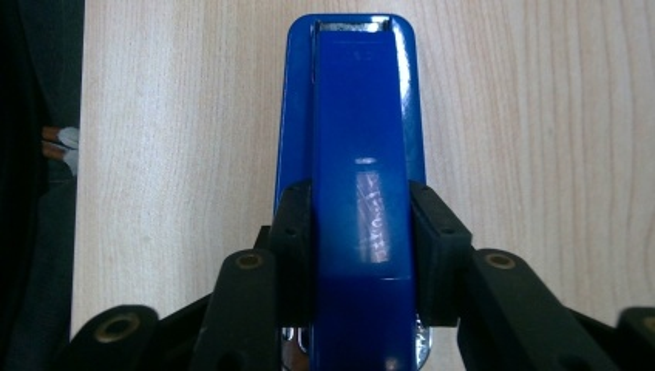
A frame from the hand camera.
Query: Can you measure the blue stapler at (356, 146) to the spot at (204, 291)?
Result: 88 millimeters
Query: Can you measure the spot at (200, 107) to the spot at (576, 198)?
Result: 152 millimeters
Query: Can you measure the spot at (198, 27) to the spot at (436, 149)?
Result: 110 millimeters
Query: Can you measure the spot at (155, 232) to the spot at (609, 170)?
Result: 178 millimeters
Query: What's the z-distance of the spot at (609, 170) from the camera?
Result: 127 millimeters
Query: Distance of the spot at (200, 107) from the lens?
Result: 137 millimeters
